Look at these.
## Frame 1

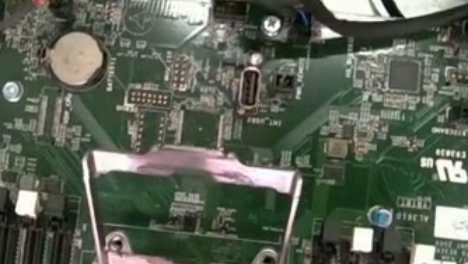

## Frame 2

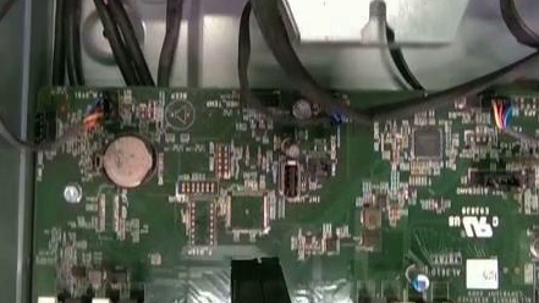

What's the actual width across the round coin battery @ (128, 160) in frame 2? Approximately 0.022 m
